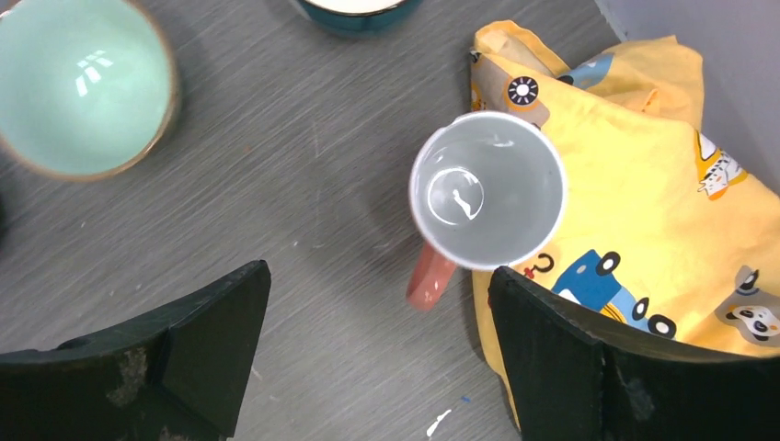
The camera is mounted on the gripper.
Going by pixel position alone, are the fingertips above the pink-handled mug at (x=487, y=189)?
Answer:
no
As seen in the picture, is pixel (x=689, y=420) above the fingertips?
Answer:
no
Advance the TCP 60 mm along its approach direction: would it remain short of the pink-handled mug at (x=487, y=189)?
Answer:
yes
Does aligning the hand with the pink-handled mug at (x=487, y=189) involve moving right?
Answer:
yes
